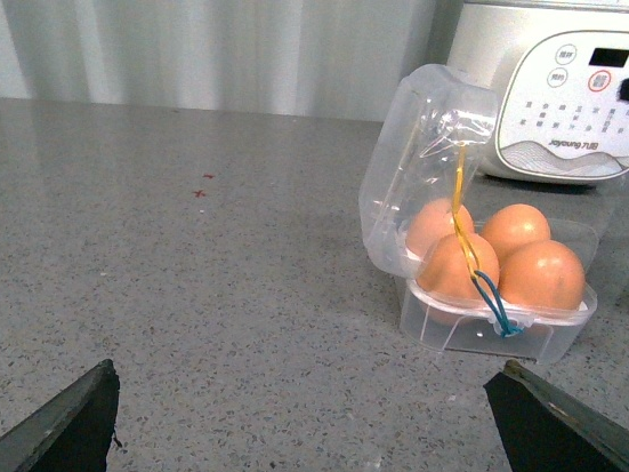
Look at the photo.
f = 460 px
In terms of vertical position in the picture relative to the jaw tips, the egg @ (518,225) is further up.
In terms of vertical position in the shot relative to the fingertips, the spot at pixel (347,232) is further up.
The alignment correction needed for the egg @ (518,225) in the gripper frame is 147 mm to the right and 39 mm down.
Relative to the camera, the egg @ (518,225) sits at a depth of 275 mm.
